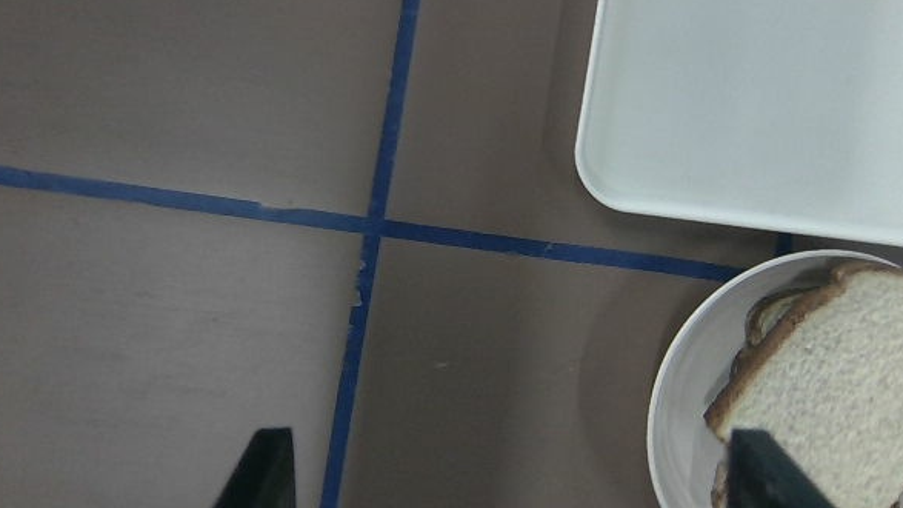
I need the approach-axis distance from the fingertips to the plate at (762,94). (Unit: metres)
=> Around 0.210 m.
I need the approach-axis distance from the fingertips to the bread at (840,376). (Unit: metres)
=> Around 0.182 m.
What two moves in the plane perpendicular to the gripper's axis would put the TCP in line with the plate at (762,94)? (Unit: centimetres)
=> Right by 14.6 cm / up by 8.4 cm.
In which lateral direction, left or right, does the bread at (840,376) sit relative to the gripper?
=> Right.
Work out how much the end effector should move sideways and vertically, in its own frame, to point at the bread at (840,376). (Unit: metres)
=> Right by 0.178 m / down by 0.053 m.
